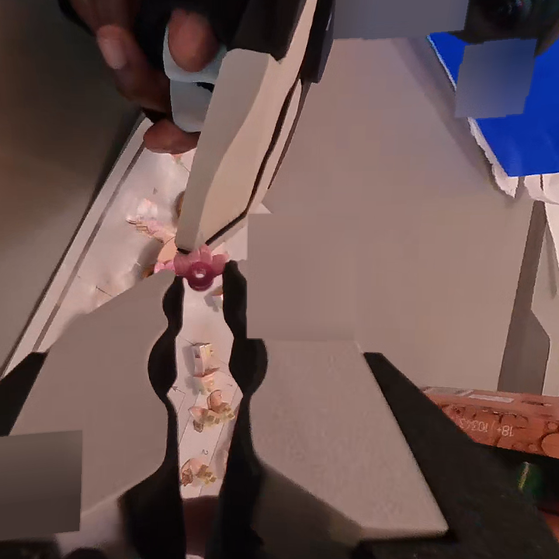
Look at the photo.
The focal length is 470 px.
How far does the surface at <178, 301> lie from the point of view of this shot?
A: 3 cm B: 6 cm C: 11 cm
C
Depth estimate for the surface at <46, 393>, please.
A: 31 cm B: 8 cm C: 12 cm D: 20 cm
B
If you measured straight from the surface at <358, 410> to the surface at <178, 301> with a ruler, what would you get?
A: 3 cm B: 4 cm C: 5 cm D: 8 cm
C
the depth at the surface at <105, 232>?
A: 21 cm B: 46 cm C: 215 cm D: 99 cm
A
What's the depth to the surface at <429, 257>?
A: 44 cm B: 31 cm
A
